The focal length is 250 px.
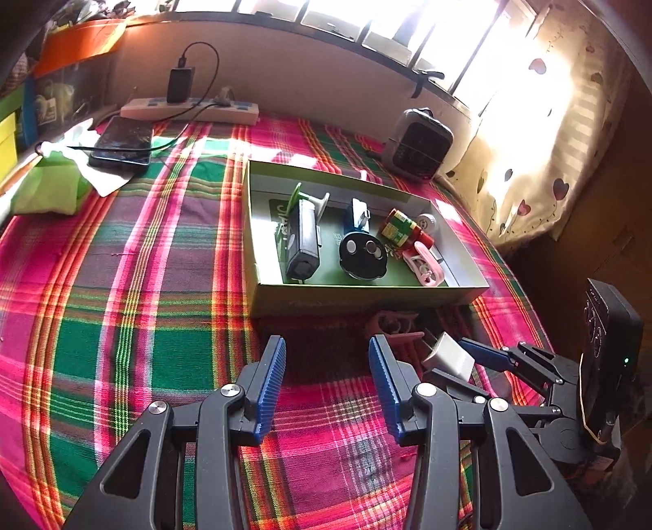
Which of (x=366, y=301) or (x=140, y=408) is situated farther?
(x=366, y=301)

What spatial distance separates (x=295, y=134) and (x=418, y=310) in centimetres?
36.9

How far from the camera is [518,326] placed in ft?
0.929

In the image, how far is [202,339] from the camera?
13.5cm

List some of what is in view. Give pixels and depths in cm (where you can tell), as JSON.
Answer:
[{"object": "pink-green plaid cloth", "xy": [142, 265], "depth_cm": 14.6}, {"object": "beige wall", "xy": [285, 82], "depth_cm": 41.2}, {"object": "heart-print curtain", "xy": [537, 155]}, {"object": "window", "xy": [407, 24]}]

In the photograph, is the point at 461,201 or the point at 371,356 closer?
the point at 371,356

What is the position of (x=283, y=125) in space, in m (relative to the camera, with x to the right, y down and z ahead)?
(-0.081, -0.293, 0.419)

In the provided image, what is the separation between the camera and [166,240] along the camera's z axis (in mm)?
167

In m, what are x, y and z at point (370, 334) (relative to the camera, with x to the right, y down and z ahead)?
(0.031, 0.040, 0.169)

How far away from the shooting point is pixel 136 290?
134 millimetres

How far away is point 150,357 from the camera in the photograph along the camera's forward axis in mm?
114

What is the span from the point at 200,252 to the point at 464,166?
705mm

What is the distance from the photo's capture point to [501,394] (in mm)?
191

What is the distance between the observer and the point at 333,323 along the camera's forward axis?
0.585ft

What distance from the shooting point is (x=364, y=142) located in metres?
0.519

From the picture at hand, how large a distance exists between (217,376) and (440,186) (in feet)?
1.974

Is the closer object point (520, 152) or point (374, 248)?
point (374, 248)

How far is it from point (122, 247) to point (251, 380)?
0.154 metres
